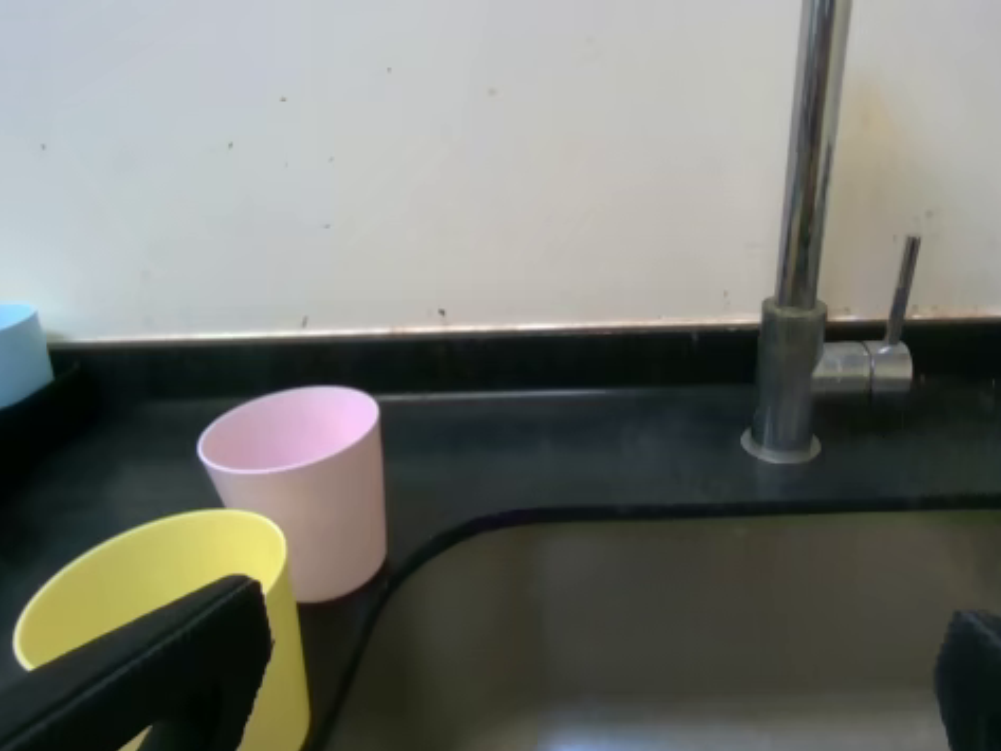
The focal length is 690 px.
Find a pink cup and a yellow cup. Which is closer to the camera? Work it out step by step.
Pink cup: at (274, 445), depth: about 32.2 cm
Yellow cup: at (174, 553), depth: about 24.7 cm
Depths: 24.7 < 32.2
Closer to the camera: yellow cup
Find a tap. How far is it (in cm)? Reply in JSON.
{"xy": [809, 369], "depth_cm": 35.6}
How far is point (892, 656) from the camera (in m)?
0.364
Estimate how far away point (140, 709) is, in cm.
7.2
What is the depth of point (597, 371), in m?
0.431
